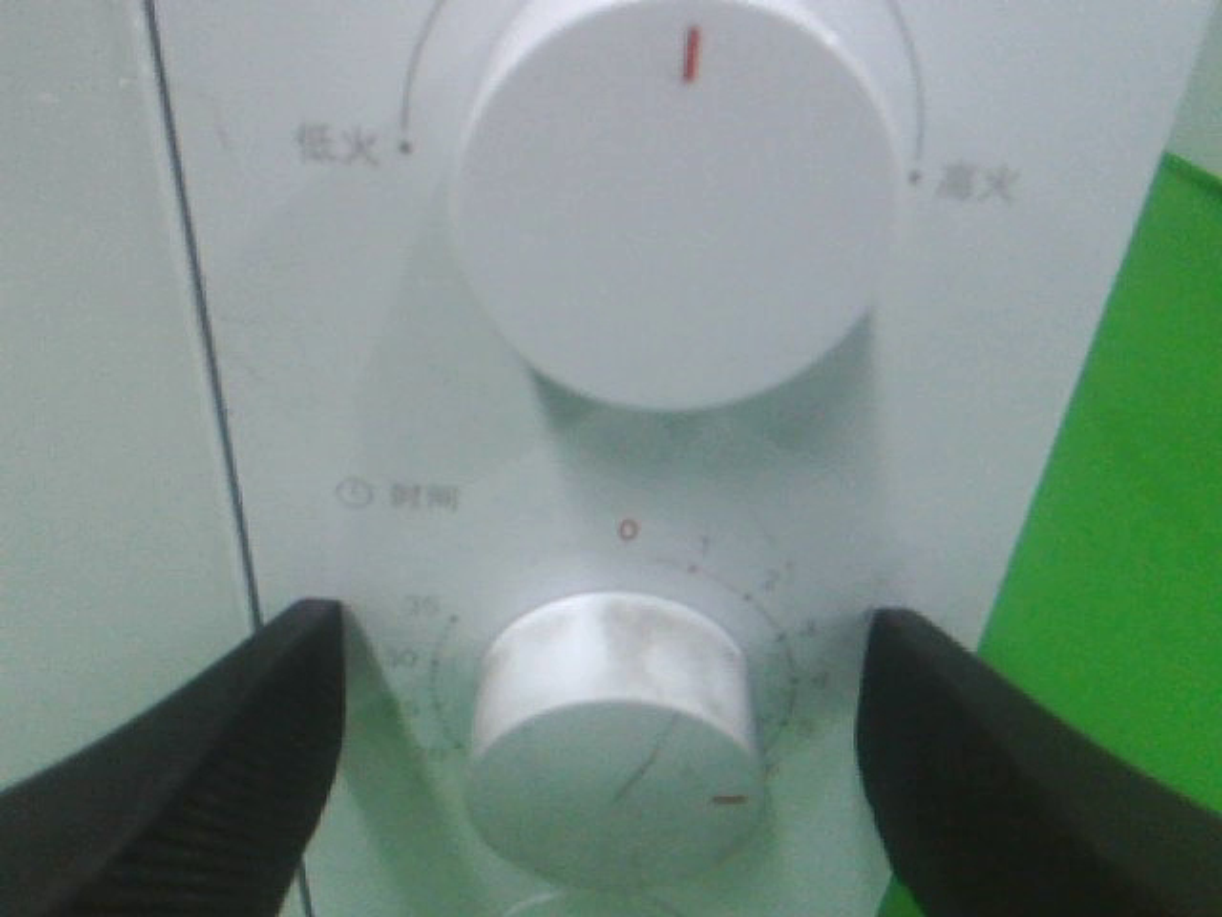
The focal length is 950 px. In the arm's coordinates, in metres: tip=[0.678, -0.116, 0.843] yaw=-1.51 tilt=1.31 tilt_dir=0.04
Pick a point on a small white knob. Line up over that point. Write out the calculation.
Small white knob: at (611, 736)
Where the gripper would land: (613, 670)
Error right in the picture: about -0.001 m
Error up in the picture: about -0.011 m
Picture right, in the arm's axes = (cos(yaw), sin(yaw)) = (cos(-1.51), sin(-1.51)) = (0.061, -0.998)
Picture up, in the arm's axes = (-sin(yaw), cos(yaw)) = (0.998, 0.061)
Move = error right * picture right + error up * picture up = -0.001 * (0.061, -0.998) + (-0.011) * (0.998, 0.061) = (-0.011, 0.000) m
Goal = tip + move = (0.678, -0.116) + (-0.011, 0.000) = (0.667, -0.116) m
Distance to move = sqrt((-0.011)^2 + 0.000^2) = 0.011 m
Already lined up (within 0.02 m)? 0.011 < 0.02, so yes
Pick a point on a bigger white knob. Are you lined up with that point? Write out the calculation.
Bigger white knob: at (678, 190)
Where the gripper would land: (613, 670)
Error right in the picture: about 0.000 m
Error up in the picture: about -0.005 m, after correcting for the viewing angle (in raw pixels, the point is above the landing spot)
Picture right, in the arm's axes = (cos(yaw), sin(yaw)) = (cos(-1.51), sin(-1.51)) = (0.061, -0.998)
Picture up, in the arm's axes = (-sin(yaw), cos(yaw)) = (0.998, 0.061)
Move = error right * picture right + error up * picture up = 0.000 * (0.061, -0.998) + (-0.005) * (0.998, 0.061) = (-0.005, 0.000) m
Goal = tip + move = (0.678, -0.116) + (-0.005, 0.000) = (0.673, -0.116) m
Distance to move = sqrt((-0.005)^2 + 0.000^2) = 0.005 m
Lined up (within 0.02 m)? 0.005 < 0.02, so yes
